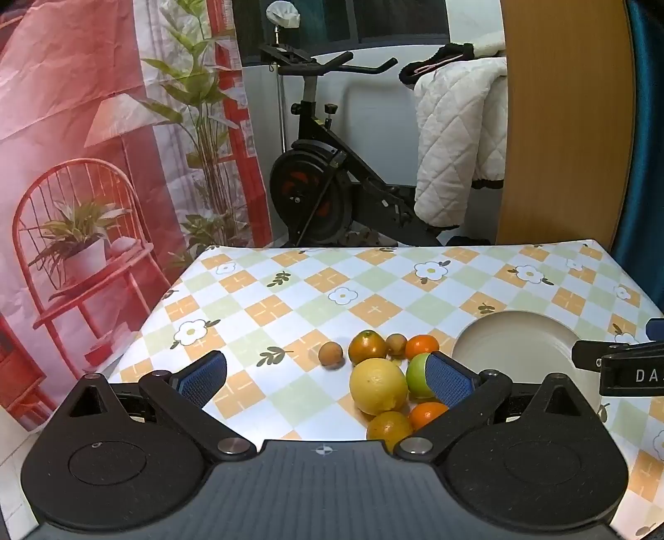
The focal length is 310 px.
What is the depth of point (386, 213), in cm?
120.4
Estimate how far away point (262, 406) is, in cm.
32.0
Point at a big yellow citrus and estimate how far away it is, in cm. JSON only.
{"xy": [378, 386], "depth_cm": 27.0}
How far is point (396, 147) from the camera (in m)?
1.30
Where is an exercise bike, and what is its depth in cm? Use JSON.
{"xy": [324, 195], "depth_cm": 131.5}
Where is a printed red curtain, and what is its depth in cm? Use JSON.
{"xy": [83, 166], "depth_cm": 59.7}
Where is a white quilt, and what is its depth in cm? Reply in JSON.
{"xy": [457, 137], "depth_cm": 71.2}
